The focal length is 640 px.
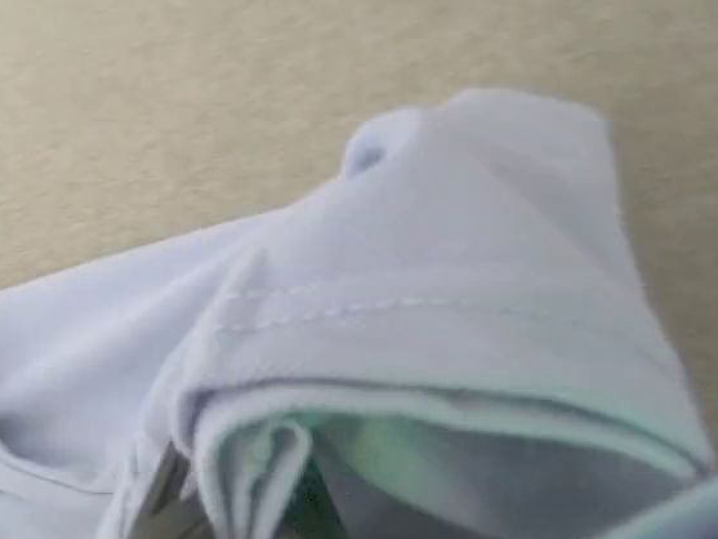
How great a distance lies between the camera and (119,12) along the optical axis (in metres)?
0.30

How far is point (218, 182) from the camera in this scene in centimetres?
23.2

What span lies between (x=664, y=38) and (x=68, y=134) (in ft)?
0.78

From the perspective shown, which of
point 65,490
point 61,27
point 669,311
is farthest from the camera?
point 61,27

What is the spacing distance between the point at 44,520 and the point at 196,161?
0.468 feet

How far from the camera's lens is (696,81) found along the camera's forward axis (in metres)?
0.17

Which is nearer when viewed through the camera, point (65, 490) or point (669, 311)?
point (669, 311)

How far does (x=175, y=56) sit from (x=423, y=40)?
0.12m

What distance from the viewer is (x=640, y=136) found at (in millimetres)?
167

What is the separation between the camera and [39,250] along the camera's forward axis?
0.901ft

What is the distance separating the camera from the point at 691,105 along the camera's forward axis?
164mm

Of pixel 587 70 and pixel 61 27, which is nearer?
pixel 587 70

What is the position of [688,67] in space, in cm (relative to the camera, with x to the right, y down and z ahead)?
(7.5, -4.6, 16.6)

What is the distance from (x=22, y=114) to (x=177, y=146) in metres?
0.13

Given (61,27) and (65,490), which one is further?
(61,27)

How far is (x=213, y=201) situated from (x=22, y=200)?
0.13 m

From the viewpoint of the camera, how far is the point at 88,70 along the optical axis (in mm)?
296

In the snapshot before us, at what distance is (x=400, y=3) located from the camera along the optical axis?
214 mm

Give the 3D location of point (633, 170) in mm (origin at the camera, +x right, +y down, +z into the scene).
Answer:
(63, -22, 165)

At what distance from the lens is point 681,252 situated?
15.6cm

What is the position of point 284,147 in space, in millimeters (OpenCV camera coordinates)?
(-26, -41, 220)

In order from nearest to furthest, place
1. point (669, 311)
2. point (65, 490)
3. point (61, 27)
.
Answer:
point (669, 311), point (65, 490), point (61, 27)

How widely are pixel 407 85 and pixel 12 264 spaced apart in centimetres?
20.1
